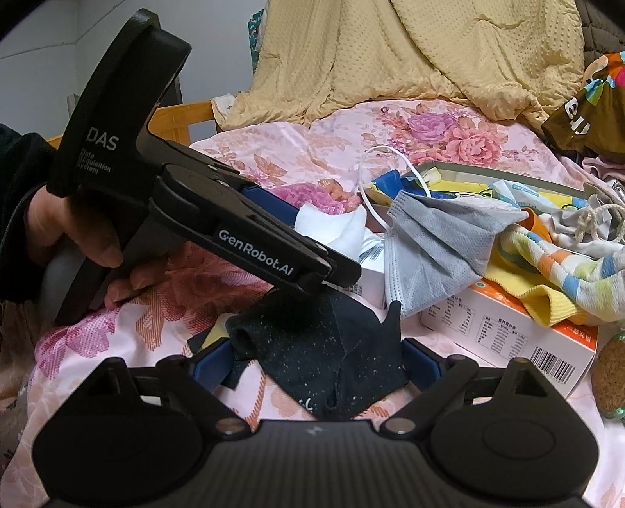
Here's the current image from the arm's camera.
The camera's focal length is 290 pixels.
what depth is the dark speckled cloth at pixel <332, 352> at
About 14.0 centimetres.
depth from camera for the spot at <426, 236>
About 17.0 centimetres.
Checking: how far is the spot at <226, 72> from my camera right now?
About 111.6 centimetres.
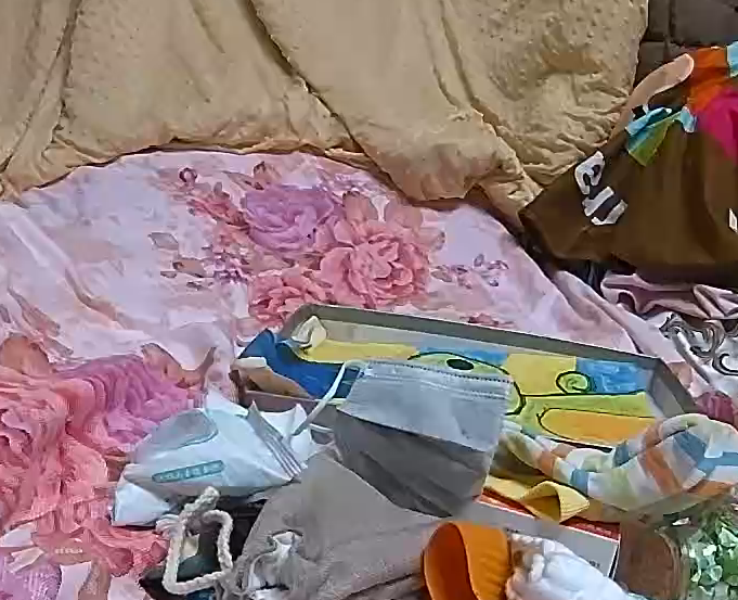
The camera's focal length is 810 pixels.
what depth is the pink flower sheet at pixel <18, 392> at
About 42.2 centimetres.
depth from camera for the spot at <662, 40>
About 107.3 centimetres.
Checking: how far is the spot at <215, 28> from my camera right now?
About 110.0 centimetres.
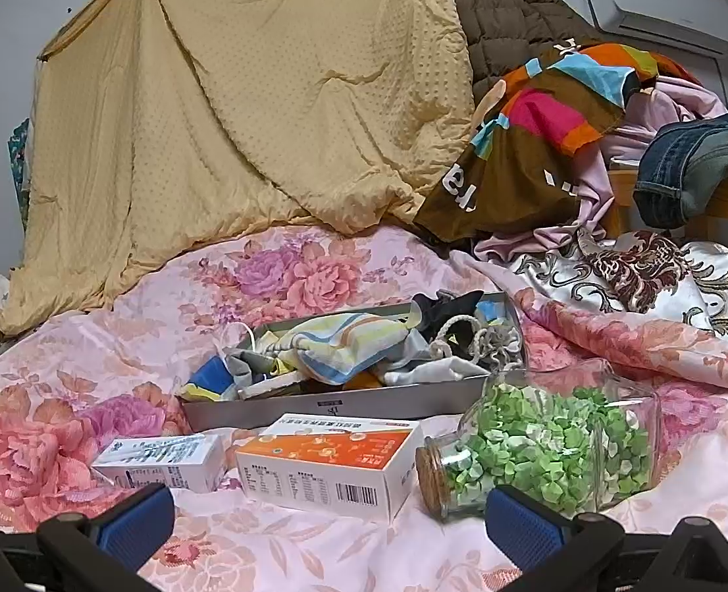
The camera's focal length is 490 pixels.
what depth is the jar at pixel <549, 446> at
About 27.6 centimetres.
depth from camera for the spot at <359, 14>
About 118.2 centimetres.
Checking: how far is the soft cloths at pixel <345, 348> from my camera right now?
About 44.7 centimetres.
